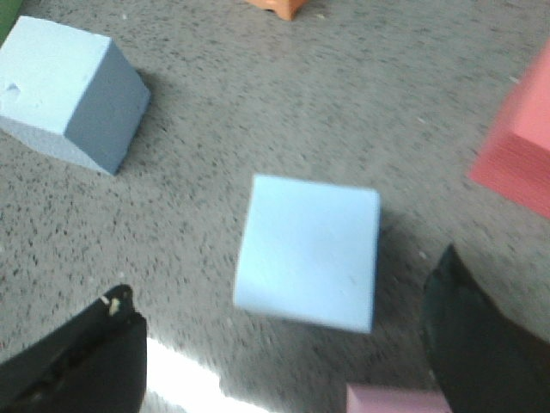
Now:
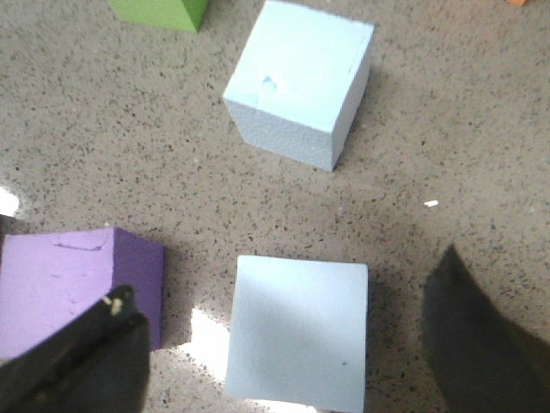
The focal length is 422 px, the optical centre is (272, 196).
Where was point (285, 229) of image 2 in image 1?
[65, 233]
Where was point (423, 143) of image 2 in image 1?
[199, 146]
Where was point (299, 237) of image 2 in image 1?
[77, 240]
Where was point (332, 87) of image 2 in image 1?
[68, 93]
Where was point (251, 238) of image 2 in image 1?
[31, 244]
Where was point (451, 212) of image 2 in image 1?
[218, 208]
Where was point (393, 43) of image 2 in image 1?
[178, 55]
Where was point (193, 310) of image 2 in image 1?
out of view
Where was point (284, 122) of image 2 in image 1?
[27, 128]
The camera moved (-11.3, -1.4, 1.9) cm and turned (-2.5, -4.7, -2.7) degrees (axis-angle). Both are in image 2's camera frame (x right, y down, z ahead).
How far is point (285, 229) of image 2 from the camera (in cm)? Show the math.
Match in image 1: (65, 233)
Lens distortion: small
Corrected for the turn = (65, 233) rotated by (2.5, 4.7, 2.7) degrees = (106, 205)
Parallax in x = 106 - 285 = -179 px
Pixels from centre = 106 - 272 = -166 px
Depth = (focal length * move right - pixels from centre * move ahead) / parallax = (422 * (-11.3) - (-166) * 1.9) / (-179) = (-4768.6 - (-315.4)) / (-179) = -4453.2 / (-179) = 24.9 cm
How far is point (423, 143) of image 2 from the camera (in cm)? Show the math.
Match in image 1: (199, 146)
Lens distortion: small
Corrected for the turn = (199, 146) rotated by (2.5, 4.7, 2.7) degrees = (237, 125)
Parallax in x = 237 - 423 = -186 px
Pixels from centre = 237 - 272 = -35 px
Depth = (focal length * move right - pixels from centre * move ahead) / parallax = (422 * (-11.3) - (-35) * 1.9) / (-186) = (-4768.6 - (-66.5)) / (-186) = -4702.1 / (-186) = 25.3 cm
